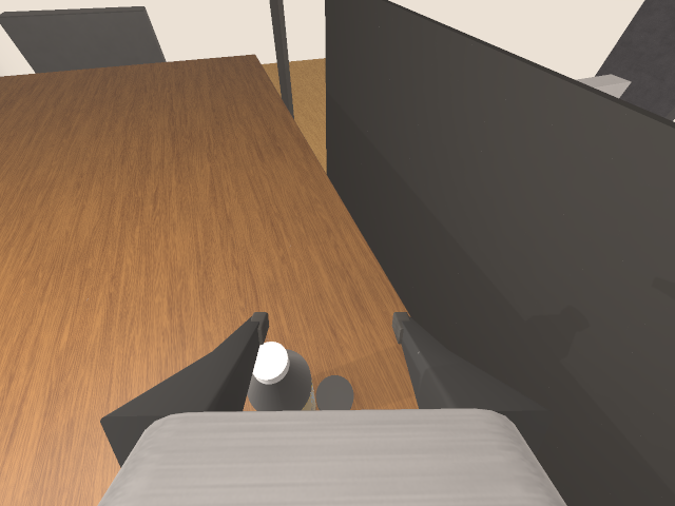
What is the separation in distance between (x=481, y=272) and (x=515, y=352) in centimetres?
22.3

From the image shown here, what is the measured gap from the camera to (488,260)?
734mm

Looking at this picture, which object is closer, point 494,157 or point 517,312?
point 494,157

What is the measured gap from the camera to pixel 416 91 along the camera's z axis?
828 mm

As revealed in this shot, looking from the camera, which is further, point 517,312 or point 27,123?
point 27,123

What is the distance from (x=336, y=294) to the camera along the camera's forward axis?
48.7cm

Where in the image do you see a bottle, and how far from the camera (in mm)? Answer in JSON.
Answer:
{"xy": [287, 387], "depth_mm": 239}

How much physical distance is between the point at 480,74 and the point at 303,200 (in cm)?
48.1

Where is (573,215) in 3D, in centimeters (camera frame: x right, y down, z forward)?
(43.3, -6.9, 51.1)

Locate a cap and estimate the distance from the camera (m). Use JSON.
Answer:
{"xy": [334, 393], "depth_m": 0.368}

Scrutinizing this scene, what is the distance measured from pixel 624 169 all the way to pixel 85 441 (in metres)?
0.838

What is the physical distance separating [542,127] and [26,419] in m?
0.919

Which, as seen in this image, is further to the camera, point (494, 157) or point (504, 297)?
point (504, 297)

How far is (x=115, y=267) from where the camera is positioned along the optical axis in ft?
1.680

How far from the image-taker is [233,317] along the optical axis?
454mm

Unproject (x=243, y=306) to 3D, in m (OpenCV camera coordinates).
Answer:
(-0.159, 0.090, 0.468)

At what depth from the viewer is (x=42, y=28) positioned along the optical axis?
126.8cm

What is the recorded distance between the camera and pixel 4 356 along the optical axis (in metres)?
0.407

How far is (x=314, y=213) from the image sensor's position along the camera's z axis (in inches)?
24.27
